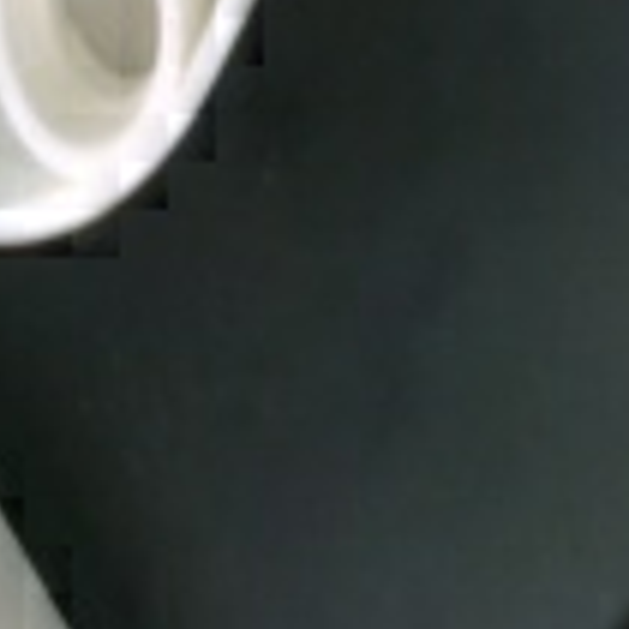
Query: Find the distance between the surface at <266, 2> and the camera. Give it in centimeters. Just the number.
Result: 18.8
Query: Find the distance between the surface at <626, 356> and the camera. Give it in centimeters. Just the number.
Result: 19.3
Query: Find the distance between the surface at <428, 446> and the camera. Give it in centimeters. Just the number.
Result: 20.1
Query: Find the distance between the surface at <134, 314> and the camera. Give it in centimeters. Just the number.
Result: 20.2
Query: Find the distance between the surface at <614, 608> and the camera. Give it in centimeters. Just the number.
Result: 20.3
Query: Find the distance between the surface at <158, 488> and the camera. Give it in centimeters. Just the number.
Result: 20.9
